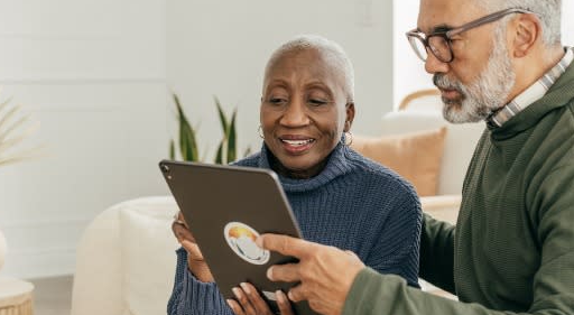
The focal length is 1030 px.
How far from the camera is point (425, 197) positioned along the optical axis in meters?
2.97

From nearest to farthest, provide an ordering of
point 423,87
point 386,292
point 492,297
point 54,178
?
point 386,292
point 492,297
point 423,87
point 54,178

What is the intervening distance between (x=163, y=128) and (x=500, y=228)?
4.48m

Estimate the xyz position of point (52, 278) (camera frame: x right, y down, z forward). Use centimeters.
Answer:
(-124, 64, 547)

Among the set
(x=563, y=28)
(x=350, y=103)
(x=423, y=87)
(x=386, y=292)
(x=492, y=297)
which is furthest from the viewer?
(x=423, y=87)

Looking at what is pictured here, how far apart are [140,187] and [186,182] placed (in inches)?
172

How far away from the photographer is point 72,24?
5511mm

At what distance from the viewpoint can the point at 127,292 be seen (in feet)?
8.06

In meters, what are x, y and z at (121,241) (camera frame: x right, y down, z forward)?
(-0.40, 0.20, 2.49)

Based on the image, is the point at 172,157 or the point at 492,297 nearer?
the point at 492,297

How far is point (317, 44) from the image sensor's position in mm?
1866

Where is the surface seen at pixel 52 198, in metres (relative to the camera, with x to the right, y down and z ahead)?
(-1.25, 0.22, 5.51)

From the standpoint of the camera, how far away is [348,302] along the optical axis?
4.29 ft

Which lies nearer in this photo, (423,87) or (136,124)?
(423,87)

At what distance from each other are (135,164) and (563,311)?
4656mm

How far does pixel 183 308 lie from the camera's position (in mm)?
1807

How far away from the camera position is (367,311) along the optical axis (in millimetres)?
1300

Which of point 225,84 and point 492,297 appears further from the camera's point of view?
point 225,84

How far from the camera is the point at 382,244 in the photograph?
6.02 feet

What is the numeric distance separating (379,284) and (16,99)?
4.33m

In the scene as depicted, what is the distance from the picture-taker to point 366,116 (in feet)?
14.9

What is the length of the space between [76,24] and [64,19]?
0.24 feet

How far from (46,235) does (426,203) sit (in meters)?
3.19
